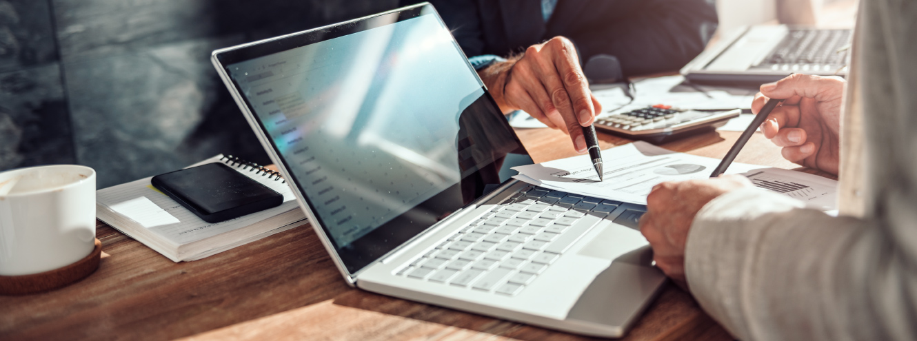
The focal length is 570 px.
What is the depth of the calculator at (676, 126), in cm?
93.3
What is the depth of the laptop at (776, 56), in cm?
132.1
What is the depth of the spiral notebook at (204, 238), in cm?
63.5
